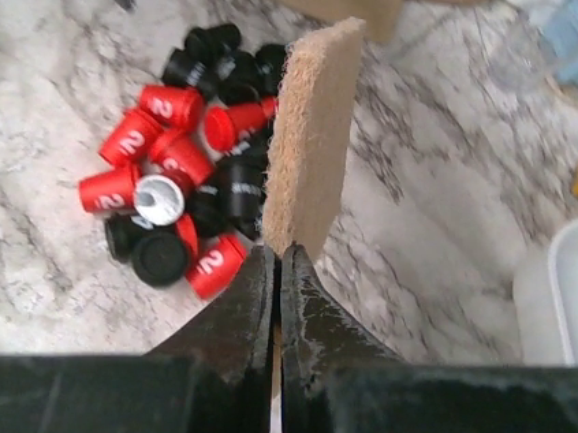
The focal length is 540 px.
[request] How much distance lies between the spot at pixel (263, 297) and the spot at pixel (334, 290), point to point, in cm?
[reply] 30.8 centimeters.
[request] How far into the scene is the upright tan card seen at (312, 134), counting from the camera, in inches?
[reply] 5.4 inches.
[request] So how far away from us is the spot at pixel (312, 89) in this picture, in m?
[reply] 0.130 meters.
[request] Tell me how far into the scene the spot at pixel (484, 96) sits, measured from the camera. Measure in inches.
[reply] 20.2 inches.
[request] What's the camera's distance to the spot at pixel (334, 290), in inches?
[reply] 16.1 inches.
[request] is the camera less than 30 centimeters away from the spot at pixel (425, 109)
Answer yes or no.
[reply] No.
